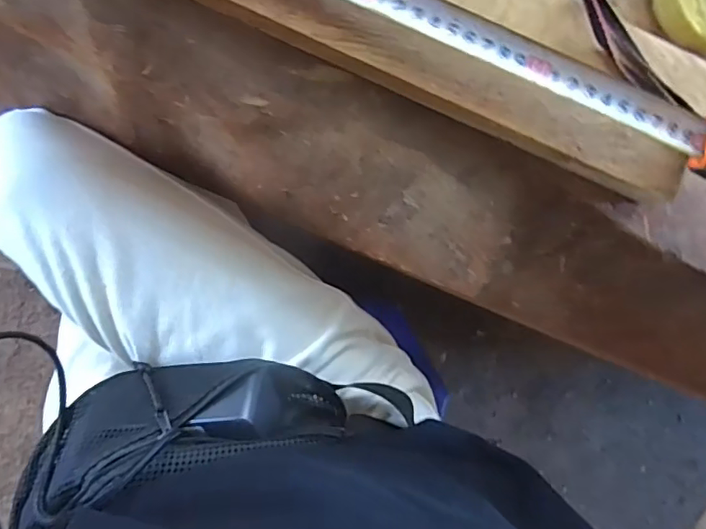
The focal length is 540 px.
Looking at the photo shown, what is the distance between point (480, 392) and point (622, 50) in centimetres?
86.1

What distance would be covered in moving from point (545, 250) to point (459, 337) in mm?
718

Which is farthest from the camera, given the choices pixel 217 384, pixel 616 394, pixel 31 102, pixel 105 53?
pixel 616 394

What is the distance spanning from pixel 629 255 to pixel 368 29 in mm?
217

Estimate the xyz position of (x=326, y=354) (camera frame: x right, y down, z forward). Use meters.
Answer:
(-0.022, 0.068, 0.421)

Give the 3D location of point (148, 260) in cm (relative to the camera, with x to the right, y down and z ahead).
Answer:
(-15.1, -0.4, 38.6)

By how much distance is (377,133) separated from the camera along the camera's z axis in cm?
34.5

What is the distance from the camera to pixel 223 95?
344mm

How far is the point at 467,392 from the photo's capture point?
1.071 m

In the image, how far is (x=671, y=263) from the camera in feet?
1.125

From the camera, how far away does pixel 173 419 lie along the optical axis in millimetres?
359

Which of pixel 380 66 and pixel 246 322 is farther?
pixel 246 322

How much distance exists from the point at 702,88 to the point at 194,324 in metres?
0.356

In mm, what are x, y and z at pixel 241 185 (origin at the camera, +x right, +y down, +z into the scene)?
(-93, -67, 435)

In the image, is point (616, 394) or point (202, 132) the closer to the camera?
point (202, 132)

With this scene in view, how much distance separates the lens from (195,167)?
1.426 feet

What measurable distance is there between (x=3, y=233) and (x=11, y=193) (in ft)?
0.144

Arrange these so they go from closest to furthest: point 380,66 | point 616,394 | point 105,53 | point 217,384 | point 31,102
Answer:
point 380,66 < point 105,53 < point 217,384 < point 31,102 < point 616,394

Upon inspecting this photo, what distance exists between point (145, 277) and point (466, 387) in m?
0.809

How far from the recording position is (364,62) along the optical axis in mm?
280

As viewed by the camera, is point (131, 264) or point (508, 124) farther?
point (131, 264)

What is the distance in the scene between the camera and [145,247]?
0.386 meters

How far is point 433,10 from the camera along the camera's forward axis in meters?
0.270
